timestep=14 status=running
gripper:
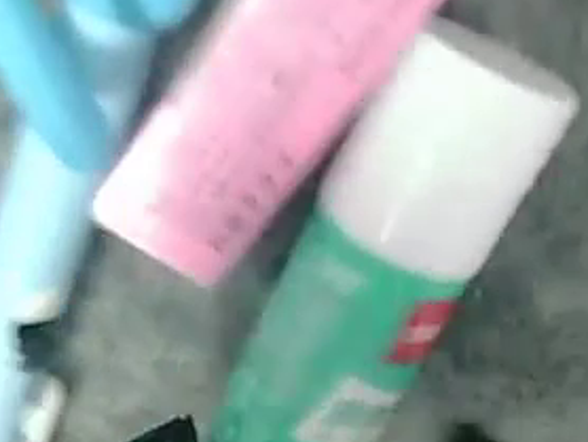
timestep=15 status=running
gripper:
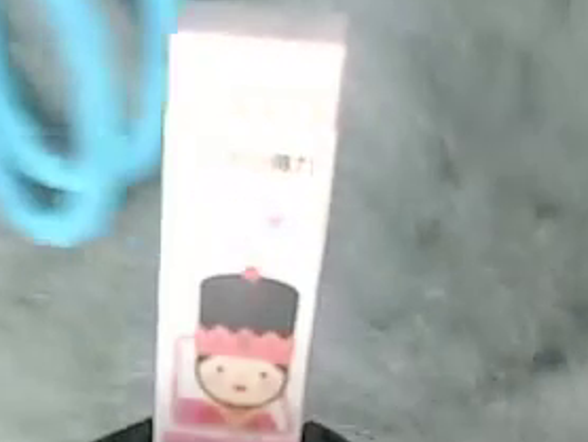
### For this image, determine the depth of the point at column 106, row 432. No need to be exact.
about 8 inches

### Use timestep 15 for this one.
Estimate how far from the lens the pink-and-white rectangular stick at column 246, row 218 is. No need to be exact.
about 4 inches

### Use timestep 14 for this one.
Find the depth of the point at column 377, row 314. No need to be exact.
about 5 inches

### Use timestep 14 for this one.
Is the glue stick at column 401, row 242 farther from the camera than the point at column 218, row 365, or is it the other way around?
the point at column 218, row 365

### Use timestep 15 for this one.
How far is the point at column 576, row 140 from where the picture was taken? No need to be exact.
about 8 inches

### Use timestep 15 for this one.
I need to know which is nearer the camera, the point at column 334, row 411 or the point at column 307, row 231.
the point at column 307, row 231

